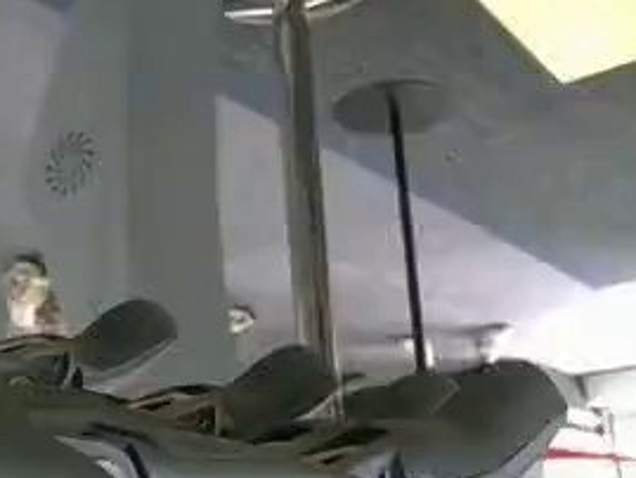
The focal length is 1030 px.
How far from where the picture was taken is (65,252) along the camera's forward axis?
4.387ft

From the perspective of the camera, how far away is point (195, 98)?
1.471m

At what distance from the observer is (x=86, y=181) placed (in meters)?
1.338

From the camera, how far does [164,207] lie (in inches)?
53.40

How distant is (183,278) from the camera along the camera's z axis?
1.352 metres

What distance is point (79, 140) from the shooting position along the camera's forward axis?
1.363 m

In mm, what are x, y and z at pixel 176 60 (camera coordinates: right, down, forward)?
(-205, -257, 1443)

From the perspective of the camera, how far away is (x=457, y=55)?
2.213m

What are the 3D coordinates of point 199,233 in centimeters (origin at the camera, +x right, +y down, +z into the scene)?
(-16.5, -1.0, 141.0)

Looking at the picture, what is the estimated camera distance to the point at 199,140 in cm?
146.0

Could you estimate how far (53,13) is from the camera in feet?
6.285

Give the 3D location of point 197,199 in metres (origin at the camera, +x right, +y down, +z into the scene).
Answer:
(-0.170, -0.056, 1.421)
